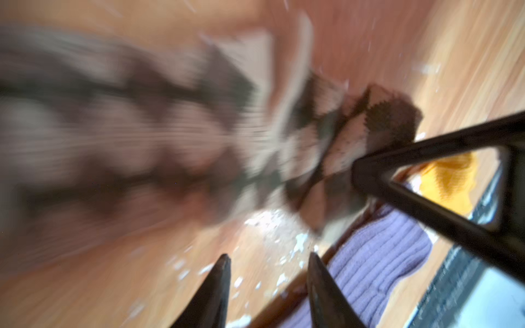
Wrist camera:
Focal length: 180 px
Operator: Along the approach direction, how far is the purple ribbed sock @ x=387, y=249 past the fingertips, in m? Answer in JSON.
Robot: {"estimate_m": 0.049}
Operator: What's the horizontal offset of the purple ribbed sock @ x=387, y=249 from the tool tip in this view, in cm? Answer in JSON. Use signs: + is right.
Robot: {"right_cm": 10.9}
